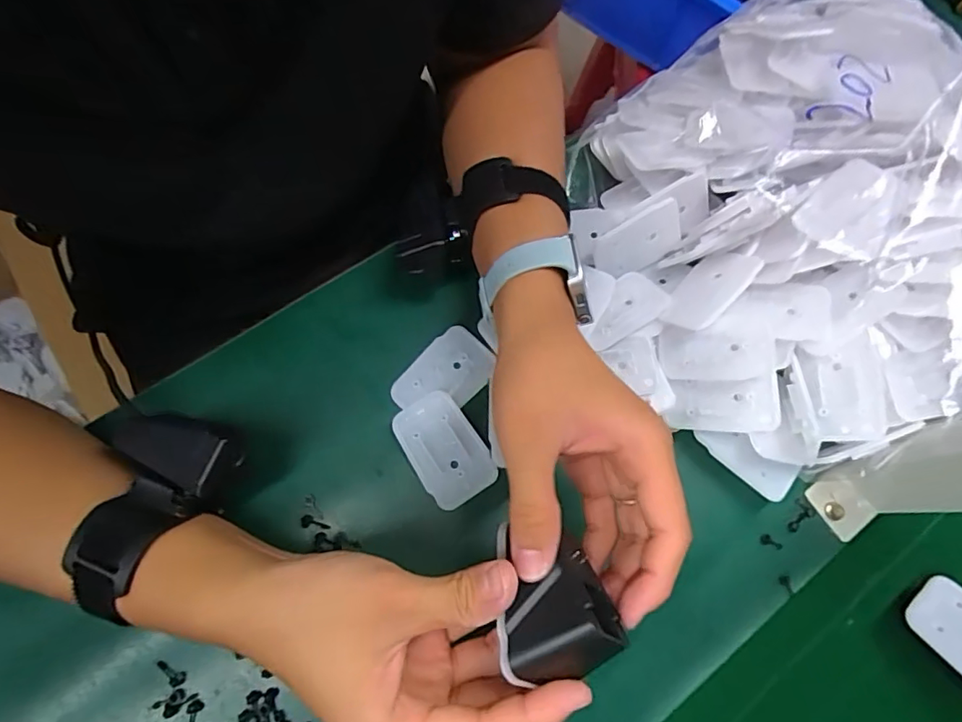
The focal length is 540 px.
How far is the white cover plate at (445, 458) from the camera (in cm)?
34.6
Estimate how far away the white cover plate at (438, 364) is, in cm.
36.2
